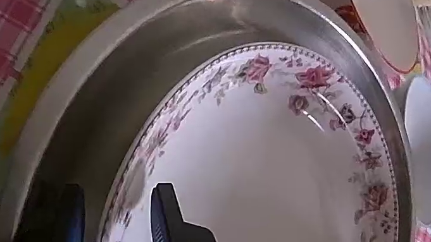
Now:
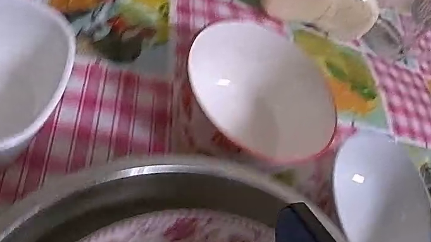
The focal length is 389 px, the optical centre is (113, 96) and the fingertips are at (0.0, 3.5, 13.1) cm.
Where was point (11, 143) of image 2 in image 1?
out of view
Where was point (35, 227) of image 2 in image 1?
[190, 14]
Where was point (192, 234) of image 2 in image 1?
[319, 86]
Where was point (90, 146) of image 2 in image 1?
out of view
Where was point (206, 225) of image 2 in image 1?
[335, 82]
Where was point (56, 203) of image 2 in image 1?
out of view
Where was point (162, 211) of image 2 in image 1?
[310, 51]
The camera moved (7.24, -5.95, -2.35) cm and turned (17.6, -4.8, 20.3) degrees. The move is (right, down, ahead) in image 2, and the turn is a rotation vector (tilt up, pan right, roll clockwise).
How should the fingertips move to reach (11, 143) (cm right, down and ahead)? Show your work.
In image 1: out of view, so can't triangulate
Estimated depth ~ 17.7 cm
Right of the camera ~ -4.8 cm
Down from the camera ~ 2.2 cm
From the fingertips = (right, down, depth) - fingertips = (-4.8, 2.2, 17.7) - (0.0, 3.5, 13.1) = (-4.8, -1.3, 4.6) cm
Would closing now pinch that exact spot? no
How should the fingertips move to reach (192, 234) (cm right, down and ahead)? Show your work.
In image 1: (319, 86)
Lens distortion: too large to triangulate
Estimated depth ~ 17.9 cm
Right of the camera ~ 3.8 cm
Down from the camera ~ 6.7 cm
From the fingertips = (right, down, depth) - fingertips = (3.8, 6.7, 17.9) - (0.0, 3.5, 13.1) = (3.8, 3.2, 4.8) cm
Would closing now pinch that exact spot? no
